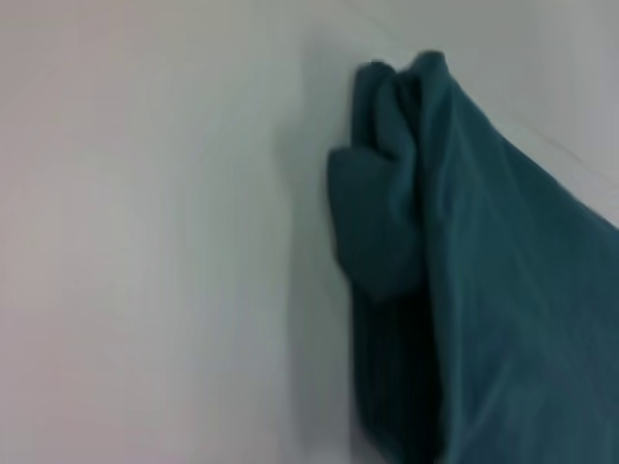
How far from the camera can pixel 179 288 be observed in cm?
20.3

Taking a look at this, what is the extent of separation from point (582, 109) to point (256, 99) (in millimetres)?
386

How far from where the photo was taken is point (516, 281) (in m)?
0.295

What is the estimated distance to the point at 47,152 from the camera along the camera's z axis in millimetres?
196

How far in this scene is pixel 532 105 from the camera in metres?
0.470

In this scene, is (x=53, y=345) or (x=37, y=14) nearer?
(x=53, y=345)

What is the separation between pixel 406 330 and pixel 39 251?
0.485 ft

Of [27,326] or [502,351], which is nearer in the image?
[27,326]

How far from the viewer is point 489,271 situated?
0.915 feet

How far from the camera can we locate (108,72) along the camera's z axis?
0.739ft

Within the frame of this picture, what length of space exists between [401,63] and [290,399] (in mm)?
237

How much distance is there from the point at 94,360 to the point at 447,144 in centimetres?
17.6

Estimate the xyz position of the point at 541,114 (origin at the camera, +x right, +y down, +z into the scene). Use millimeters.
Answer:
(189, -97, 472)

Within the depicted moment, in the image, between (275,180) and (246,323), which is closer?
(246,323)

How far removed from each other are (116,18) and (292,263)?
0.122m

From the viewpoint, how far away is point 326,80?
311mm

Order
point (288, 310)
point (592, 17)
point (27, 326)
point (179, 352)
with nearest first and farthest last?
point (27, 326) < point (179, 352) < point (288, 310) < point (592, 17)

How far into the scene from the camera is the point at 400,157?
0.840ft

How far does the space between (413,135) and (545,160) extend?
0.212m

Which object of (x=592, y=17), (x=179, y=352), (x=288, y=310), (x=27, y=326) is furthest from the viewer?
(x=592, y=17)

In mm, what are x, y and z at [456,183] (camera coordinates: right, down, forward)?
(69, -24, 266)

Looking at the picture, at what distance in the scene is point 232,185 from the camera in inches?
9.39

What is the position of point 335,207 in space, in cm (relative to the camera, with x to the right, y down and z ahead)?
(1.5, -1.3, 26.6)
